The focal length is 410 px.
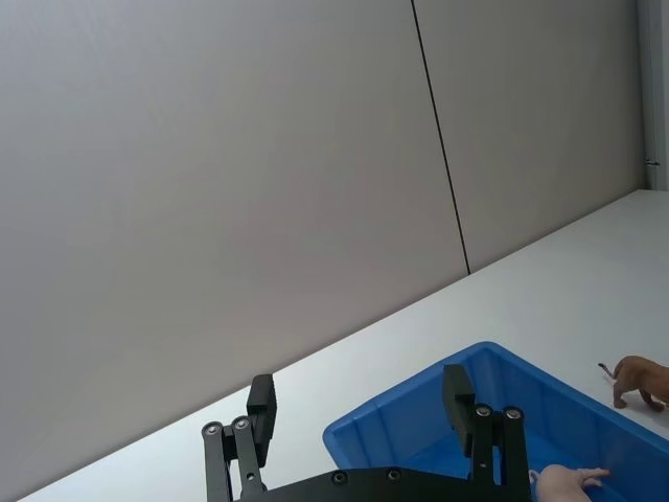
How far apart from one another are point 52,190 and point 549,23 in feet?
2.40

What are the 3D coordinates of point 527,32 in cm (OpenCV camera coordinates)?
(29.6, -32.9, 63.3)

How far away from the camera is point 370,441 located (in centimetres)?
34.5

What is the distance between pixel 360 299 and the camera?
2.000 ft

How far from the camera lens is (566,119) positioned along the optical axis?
700 mm

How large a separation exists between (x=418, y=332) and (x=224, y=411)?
274 mm

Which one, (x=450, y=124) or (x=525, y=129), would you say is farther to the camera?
(x=525, y=129)

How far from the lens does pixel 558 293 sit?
1.799ft

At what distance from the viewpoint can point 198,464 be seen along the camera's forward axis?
44.2cm

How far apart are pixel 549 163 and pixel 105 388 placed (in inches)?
29.42

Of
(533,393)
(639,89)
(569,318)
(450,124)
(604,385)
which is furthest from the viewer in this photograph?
(639,89)

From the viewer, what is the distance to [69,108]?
0.42 metres

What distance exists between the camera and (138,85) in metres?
0.45

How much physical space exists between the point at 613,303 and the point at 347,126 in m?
0.40

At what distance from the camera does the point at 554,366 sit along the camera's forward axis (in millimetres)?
424

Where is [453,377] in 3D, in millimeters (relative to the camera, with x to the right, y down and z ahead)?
(48, 54, 168)

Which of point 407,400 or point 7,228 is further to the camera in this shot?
point 7,228

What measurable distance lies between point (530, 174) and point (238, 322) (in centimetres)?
53.1

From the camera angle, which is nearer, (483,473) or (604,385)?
(483,473)

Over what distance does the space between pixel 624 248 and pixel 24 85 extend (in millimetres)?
786

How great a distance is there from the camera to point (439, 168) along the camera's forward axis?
2.040 feet

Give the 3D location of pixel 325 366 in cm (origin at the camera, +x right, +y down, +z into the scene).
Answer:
(-1.4, 16.2, 54.9)

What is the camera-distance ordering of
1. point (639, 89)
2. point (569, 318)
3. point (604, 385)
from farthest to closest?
point (639, 89) → point (569, 318) → point (604, 385)
